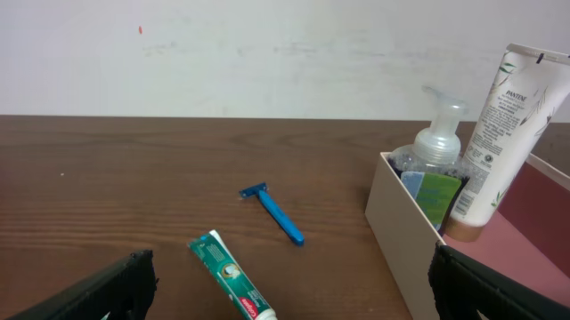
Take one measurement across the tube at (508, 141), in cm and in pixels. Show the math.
Physical size ≈ 20.9 cm
Endpoints: (469, 241), (545, 51)
Apparent size = √((545 − 469)² + (241 − 51)²) = 205 px
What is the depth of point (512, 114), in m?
0.266
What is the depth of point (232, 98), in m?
0.591
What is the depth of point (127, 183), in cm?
40.5
